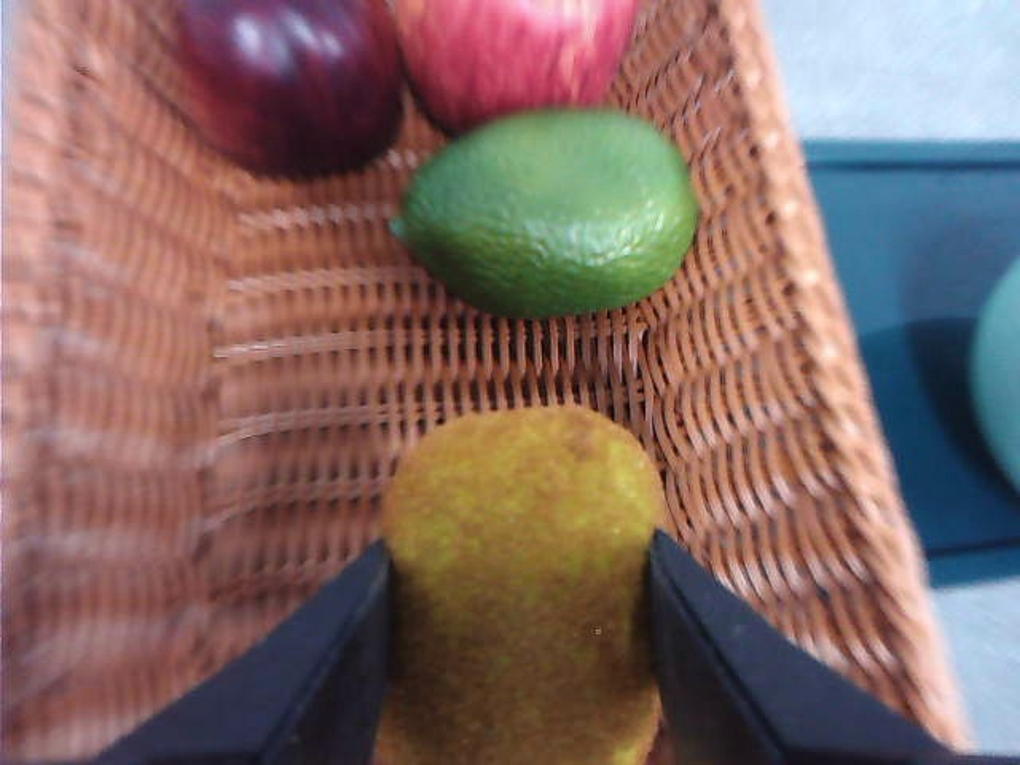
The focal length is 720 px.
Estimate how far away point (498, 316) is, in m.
0.208
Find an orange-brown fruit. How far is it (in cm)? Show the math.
Position in the image: (521, 513)
Edge pixels: (398, 584), (645, 587)
Span in the image = √((645 - 398)² + (587 - 584)²) = 247 px
Physical span ≈ 3.7 cm
Distance = focal length · physical span / span in the image = 720 · 3.7 / 247 = 10.8 cm
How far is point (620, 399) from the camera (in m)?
0.220
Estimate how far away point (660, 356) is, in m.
0.220
